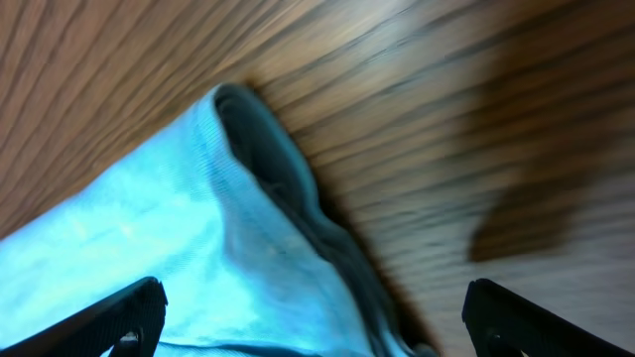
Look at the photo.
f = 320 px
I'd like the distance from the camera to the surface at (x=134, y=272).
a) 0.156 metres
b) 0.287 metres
a)

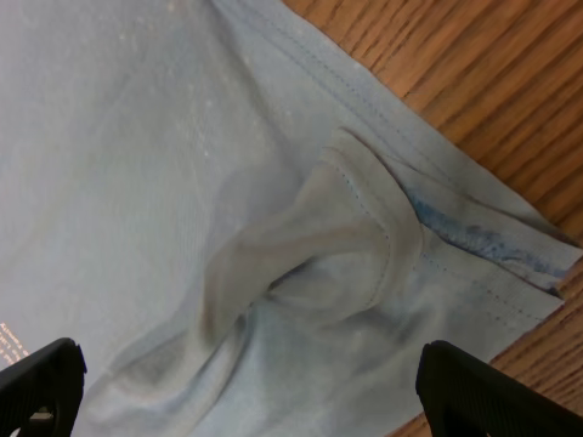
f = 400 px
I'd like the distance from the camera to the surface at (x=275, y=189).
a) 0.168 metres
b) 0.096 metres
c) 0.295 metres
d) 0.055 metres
a)

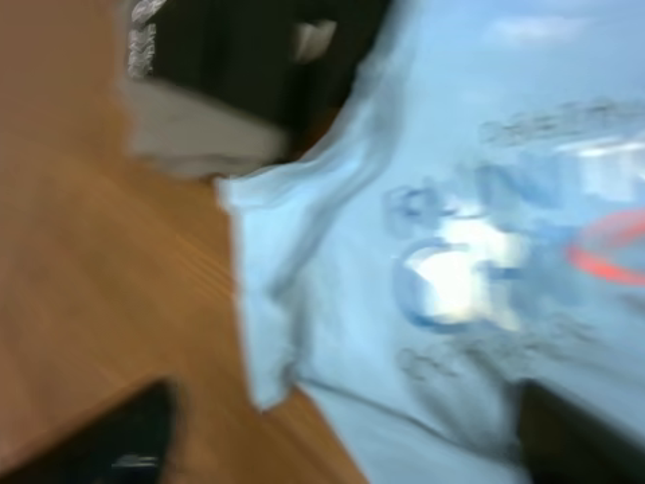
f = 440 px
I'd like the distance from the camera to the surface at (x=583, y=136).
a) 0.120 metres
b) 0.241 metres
b)

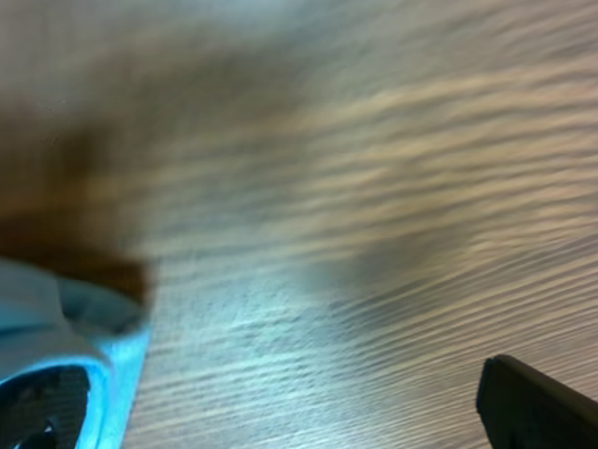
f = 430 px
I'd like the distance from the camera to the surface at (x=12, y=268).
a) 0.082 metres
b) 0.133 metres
b)

